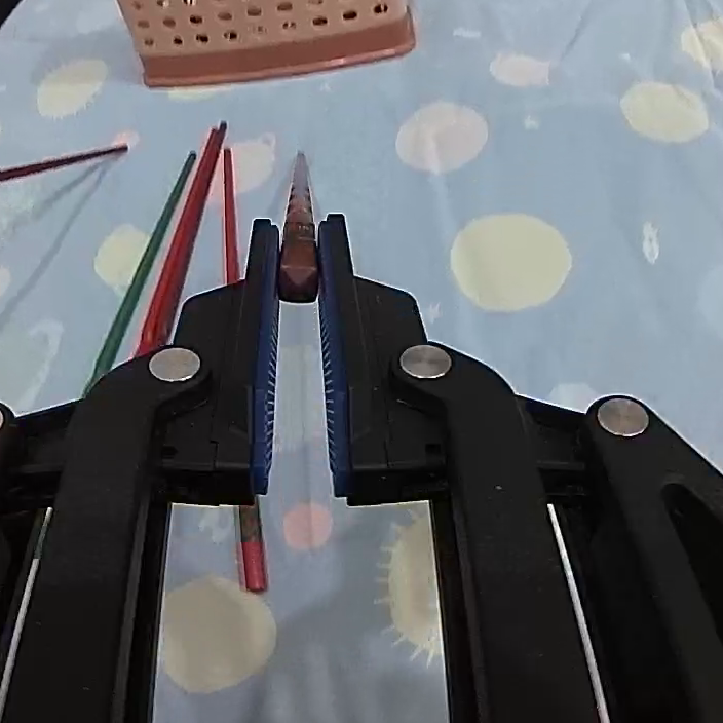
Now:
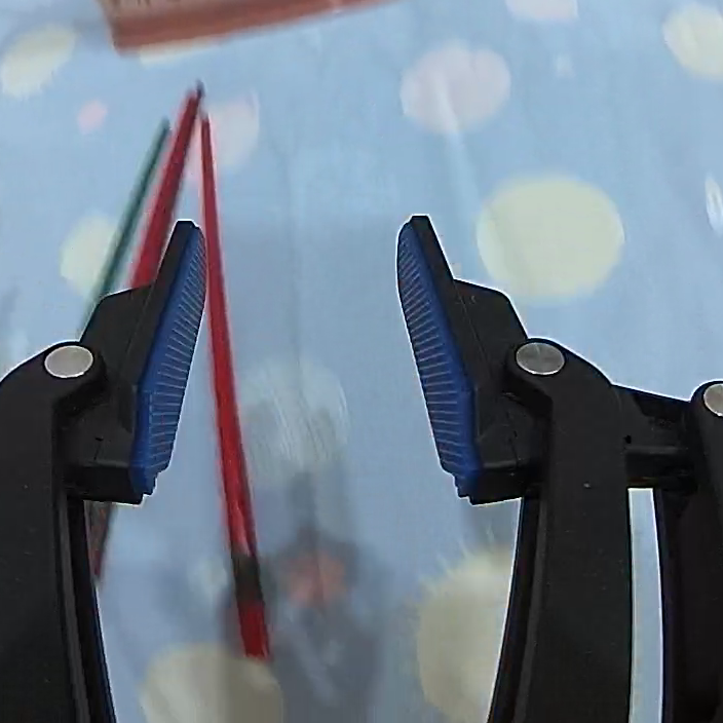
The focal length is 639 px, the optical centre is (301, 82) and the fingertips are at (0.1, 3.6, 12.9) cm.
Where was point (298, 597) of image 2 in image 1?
[293, 540]
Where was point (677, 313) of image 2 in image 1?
[612, 328]
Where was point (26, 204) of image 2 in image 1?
[60, 212]
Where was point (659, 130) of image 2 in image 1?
[609, 181]
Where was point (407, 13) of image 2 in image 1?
[405, 70]
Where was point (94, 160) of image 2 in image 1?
[126, 179]
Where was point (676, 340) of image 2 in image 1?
[612, 349]
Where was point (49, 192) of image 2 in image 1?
[83, 203]
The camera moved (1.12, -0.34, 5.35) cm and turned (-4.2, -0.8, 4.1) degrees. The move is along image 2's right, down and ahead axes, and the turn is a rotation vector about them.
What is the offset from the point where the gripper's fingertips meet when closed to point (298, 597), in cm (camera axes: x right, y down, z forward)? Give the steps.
In image 1: (293, 540)
Lens distortion: too large to triangulate
Depth by eye ≈ 14.4 cm
Right of the camera ≈ -0.1 cm
Down from the camera ≈ 15.3 cm
From the fingertips = (right, down, depth) - fingertips = (-0.1, 15.3, 14.4) - (0.1, 3.6, 12.9) = (-0.2, 11.7, 1.5) cm
Is that point where the fingertips would close? no
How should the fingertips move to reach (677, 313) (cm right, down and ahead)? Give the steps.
In image 1: (612, 328)
Lens distortion: too large to triangulate
Depth by eye ≈ 17.2 cm
Right of the camera ≈ 12.3 cm
Down from the camera ≈ 7.5 cm
From the fingertips = (right, down, depth) - fingertips = (12.3, 7.5, 17.2) - (0.1, 3.6, 12.9) = (12.2, 3.9, 4.3) cm
Is that point where the fingertips would close? no
